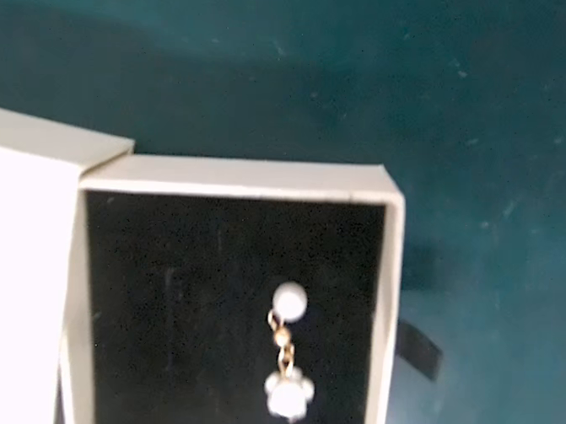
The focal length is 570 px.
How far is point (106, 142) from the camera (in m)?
0.15
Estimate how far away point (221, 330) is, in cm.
14.3
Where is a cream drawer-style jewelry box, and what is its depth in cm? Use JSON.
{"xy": [18, 286], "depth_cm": 13.3}
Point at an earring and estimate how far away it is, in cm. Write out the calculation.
Position in the image: (288, 388)
Edge pixels: (289, 282), (289, 421)
Apparent size = 421 - 282 = 139 px
Real size ≈ 3.3 cm
Depth = focal length · real size / apparent size = 570 · 3.3 / 139 = 13.5 cm
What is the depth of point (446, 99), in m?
0.14
